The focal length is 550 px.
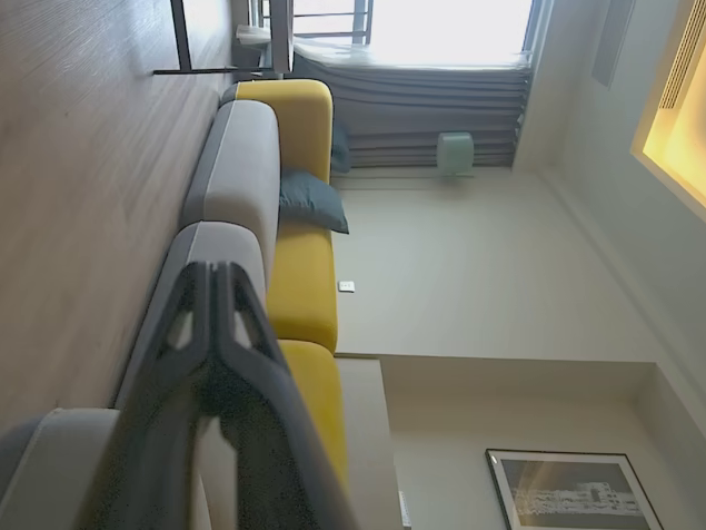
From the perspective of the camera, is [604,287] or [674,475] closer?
[674,475]

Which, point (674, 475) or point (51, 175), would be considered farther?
point (674, 475)

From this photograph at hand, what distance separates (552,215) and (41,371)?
10.589 feet

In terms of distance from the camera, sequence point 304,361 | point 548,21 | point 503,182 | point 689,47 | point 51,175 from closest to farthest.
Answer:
point 51,175
point 304,361
point 689,47
point 548,21
point 503,182

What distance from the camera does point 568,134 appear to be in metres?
3.778

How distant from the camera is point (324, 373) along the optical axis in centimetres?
211.9

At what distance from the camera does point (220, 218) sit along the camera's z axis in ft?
6.457

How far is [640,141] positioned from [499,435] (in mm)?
1726

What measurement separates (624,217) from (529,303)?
2.602 feet

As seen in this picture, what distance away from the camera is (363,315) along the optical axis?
278.2cm

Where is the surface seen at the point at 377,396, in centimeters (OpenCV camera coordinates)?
(8.6, 55.1, 244.0)

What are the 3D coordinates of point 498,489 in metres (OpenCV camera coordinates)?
(0.547, 0.873, 2.394)

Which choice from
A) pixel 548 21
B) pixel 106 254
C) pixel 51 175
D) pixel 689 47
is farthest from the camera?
pixel 548 21

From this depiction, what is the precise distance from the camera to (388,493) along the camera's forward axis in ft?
6.909

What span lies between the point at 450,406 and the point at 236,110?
67.78 inches

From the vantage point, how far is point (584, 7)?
11.042 feet

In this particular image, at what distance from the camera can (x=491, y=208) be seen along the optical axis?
3634mm

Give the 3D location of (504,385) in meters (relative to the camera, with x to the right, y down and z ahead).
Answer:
(0.659, 0.538, 2.739)

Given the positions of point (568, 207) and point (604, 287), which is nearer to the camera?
point (604, 287)

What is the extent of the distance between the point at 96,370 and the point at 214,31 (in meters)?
1.995

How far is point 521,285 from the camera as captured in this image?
305.8cm

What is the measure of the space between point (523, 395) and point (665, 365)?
59.0 centimetres

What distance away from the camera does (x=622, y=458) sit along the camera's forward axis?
259.1cm
